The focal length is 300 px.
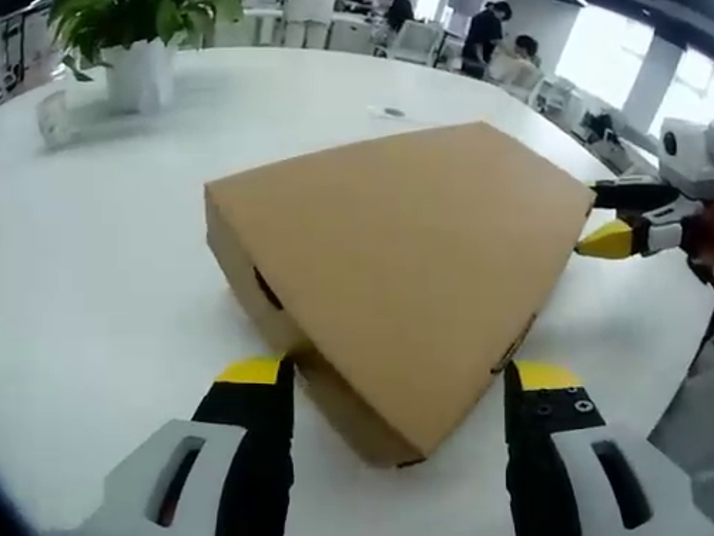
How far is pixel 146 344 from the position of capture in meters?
0.162

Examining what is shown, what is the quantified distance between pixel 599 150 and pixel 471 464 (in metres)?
5.077

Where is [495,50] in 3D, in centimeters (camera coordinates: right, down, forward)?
(132.9, -214.8, 220.3)

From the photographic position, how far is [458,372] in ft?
0.321

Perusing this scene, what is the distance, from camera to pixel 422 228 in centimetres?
14.1

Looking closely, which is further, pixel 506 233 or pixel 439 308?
pixel 506 233

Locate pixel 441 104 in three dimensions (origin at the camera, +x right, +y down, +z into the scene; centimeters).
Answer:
(18.1, -36.1, 58.4)

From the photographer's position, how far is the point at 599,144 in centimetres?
320.5

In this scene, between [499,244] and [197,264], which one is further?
[197,264]

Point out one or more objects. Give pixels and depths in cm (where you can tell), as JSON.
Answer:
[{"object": "small cup", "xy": [57, 116]}, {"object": "potted plant", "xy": [138, 12]}, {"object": "white table", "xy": [67, 275]}, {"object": "closed brown cardboard shoe box", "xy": [409, 247], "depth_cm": 13.2}]

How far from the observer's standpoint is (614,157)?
10.074ft

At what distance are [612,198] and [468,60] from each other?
10.087 ft

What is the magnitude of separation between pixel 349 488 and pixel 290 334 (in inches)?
3.90

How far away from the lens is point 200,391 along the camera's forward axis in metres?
0.154

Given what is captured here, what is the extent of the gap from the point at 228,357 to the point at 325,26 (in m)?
2.865

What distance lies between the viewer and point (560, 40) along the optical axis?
337.3 centimetres

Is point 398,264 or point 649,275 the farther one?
point 649,275

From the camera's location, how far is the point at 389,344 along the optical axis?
0.102 meters
